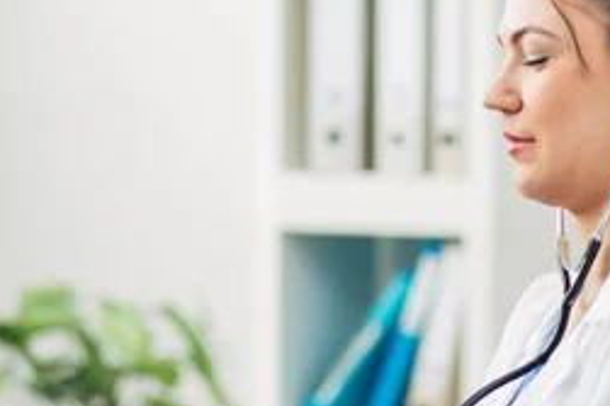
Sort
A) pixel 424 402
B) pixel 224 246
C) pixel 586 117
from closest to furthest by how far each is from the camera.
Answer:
pixel 586 117, pixel 424 402, pixel 224 246

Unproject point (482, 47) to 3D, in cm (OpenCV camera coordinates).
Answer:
(29, -26, 355)

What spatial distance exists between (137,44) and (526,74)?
2.48 meters

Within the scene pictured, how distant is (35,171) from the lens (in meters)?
4.52

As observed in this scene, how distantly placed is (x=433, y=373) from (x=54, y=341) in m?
1.16

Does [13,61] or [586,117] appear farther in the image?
[13,61]

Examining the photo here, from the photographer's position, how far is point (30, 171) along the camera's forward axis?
452 cm

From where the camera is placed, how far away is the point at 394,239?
3.98m

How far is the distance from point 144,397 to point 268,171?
0.48 m

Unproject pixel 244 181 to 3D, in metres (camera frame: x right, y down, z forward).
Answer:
(-0.12, -0.04, 4.32)

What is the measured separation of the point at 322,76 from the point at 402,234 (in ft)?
1.00

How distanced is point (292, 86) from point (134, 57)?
75cm

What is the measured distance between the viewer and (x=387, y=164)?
12.1ft

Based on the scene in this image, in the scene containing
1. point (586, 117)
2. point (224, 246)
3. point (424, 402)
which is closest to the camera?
point (586, 117)

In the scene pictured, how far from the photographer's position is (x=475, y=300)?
3579 mm

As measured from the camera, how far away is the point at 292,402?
3.75m

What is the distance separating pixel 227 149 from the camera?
4338mm

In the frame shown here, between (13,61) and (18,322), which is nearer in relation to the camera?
(18,322)

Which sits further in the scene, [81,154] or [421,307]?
[81,154]

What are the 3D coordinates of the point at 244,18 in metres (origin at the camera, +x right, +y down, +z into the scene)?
(-0.12, -0.37, 4.31)

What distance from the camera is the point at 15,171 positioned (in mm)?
4535

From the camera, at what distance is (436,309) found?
144 inches

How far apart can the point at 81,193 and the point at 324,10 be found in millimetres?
957
